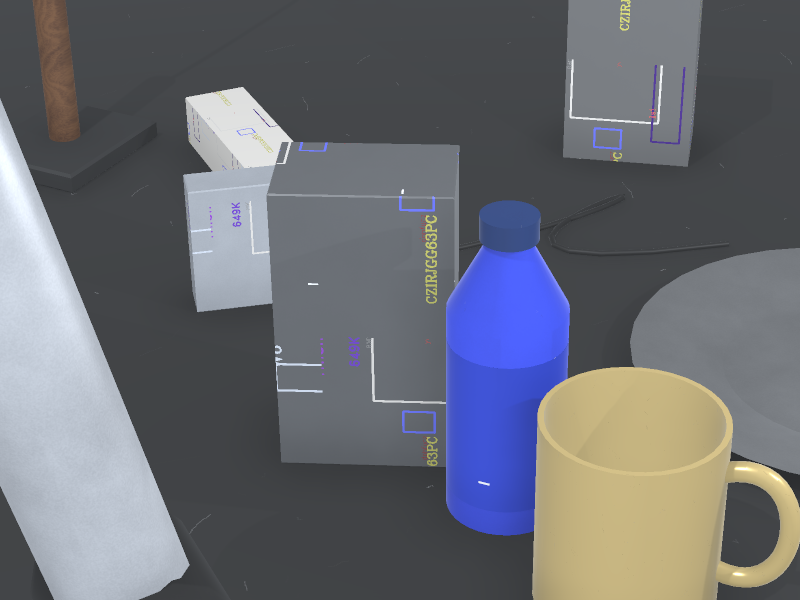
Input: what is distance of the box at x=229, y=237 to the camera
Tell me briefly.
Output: Depth: 1.12 m.
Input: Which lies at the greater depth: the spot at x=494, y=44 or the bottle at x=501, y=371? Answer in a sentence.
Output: The spot at x=494, y=44 lies farther out.
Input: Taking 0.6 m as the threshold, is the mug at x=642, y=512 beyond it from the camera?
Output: yes
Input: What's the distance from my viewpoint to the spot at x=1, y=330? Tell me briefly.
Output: Approximately 0.55 m.
